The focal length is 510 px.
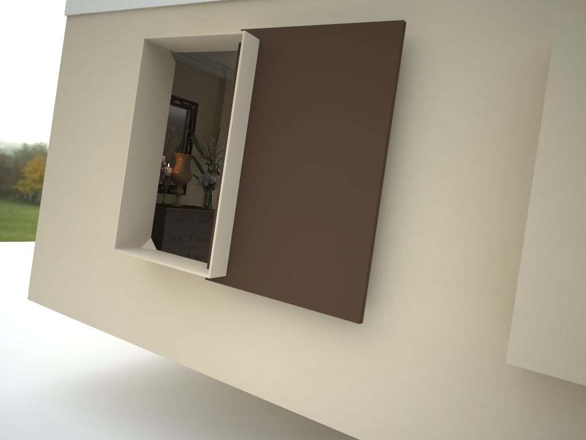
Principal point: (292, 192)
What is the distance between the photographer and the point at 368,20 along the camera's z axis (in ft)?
8.75

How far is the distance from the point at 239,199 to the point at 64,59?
2233 millimetres

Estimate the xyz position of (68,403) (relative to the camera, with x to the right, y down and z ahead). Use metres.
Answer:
(-1.75, 1.65, 3.96)

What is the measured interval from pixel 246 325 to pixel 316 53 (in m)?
1.57

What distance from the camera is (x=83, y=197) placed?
3809 mm

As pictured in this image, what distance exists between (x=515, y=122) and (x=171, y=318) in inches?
91.5

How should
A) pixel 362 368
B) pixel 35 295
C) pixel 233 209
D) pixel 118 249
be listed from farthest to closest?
pixel 35 295, pixel 118 249, pixel 233 209, pixel 362 368

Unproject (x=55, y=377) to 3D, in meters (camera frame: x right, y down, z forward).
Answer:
(-2.06, 1.60, 4.39)

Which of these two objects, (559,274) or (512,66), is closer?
(559,274)

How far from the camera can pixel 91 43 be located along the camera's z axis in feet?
12.8

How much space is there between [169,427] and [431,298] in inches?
97.8

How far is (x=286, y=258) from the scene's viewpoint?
2679 millimetres

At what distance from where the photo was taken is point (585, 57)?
6.17 feet

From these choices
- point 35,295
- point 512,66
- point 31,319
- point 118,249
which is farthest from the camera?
point 31,319

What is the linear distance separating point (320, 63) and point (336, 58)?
94 mm

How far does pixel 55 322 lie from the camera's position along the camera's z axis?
584 centimetres

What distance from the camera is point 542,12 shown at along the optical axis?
2226 millimetres

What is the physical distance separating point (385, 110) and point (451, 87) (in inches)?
12.8

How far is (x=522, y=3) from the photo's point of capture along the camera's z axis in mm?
2272

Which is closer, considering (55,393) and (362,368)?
(362,368)

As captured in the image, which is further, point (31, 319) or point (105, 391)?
point (31, 319)

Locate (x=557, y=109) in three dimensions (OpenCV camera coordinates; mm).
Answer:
(1000, -314, 1918)

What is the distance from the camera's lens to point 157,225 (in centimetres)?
471
